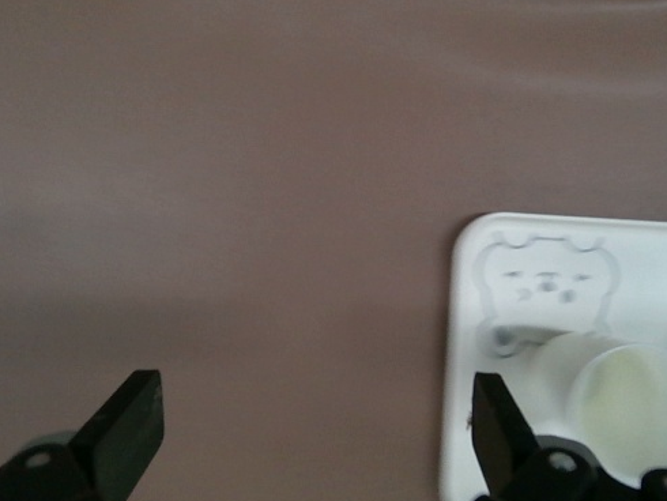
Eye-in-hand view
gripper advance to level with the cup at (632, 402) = 0.152 m
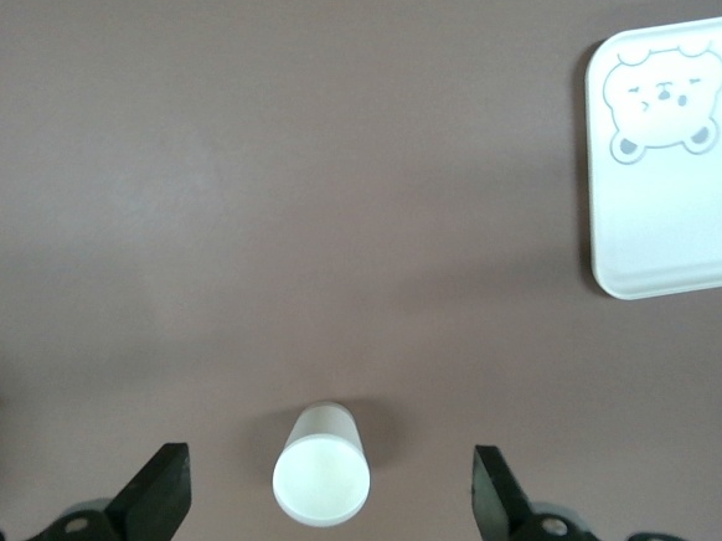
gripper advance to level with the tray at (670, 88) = 0.254 m
